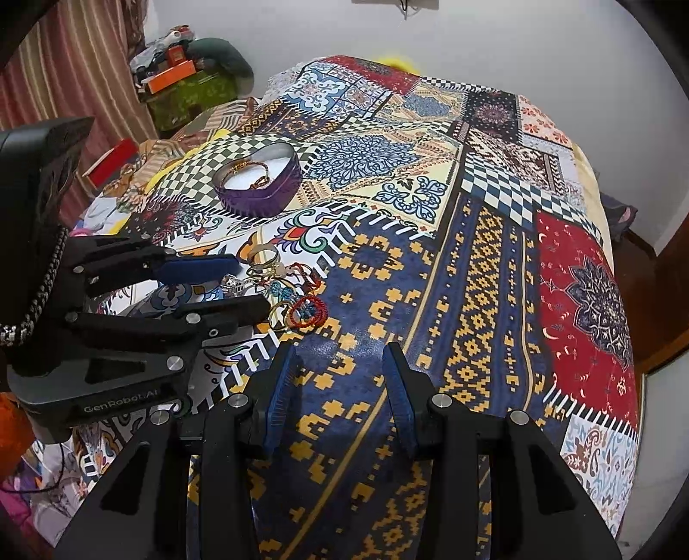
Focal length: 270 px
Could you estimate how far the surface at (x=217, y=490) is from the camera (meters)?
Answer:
Close to 0.042 m.
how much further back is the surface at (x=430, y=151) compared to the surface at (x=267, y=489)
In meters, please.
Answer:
By about 0.185 m.
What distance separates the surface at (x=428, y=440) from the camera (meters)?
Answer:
The depth is 0.063 m.
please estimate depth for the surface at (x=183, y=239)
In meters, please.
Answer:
It's roughly 0.244 m from the lens.
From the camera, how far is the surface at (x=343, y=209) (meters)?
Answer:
0.194 m from the camera.
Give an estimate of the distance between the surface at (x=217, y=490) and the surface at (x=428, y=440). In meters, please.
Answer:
roughly 0.057 m
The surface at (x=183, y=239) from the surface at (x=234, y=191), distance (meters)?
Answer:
approx 0.074 m
